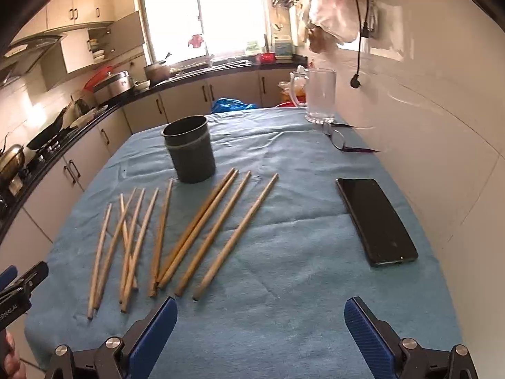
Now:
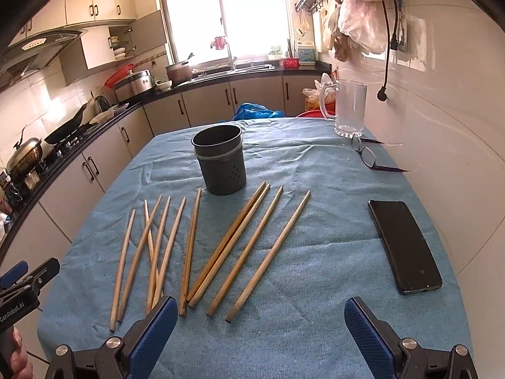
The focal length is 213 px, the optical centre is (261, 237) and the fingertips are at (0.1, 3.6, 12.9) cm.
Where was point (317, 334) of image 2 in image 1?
[285, 309]
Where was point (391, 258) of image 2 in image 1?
[360, 232]
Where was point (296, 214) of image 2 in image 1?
[263, 195]
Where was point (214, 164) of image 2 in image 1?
[183, 154]
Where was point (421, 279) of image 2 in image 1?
[394, 251]
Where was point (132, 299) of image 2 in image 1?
[107, 286]
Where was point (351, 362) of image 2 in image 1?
[322, 338]
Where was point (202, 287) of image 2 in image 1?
[170, 269]
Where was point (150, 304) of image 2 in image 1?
[123, 289]
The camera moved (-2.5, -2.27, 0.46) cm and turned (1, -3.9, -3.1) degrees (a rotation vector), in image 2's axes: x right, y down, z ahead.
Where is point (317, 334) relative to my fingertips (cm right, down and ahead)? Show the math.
Same point in image 1: (285, 309)
Lens distortion: too large to triangulate
Depth by eye ≈ 19.9 cm
Right of the camera ≈ 5.8 cm
Down from the camera ≈ 10.1 cm
Offset = (right, down, depth) − fingertips = (5.8, 10.1, 19.9) − (0.1, 3.6, 12.9) = (5.7, 6.5, 7.0) cm
Would the fingertips close on that exact spot? no
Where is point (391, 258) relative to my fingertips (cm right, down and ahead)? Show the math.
Same point in image 1: (360, 232)
Lens distortion: too large to triangulate
Depth by eye ≈ 23.9 cm
Right of the camera ≈ 16.9 cm
Down from the camera ≈ 2.7 cm
Offset = (right, down, depth) − fingertips = (16.9, 2.7, 23.9) − (0.1, 3.6, 12.9) = (16.8, -0.9, 11.0) cm
Would the fingertips close on that exact spot? no
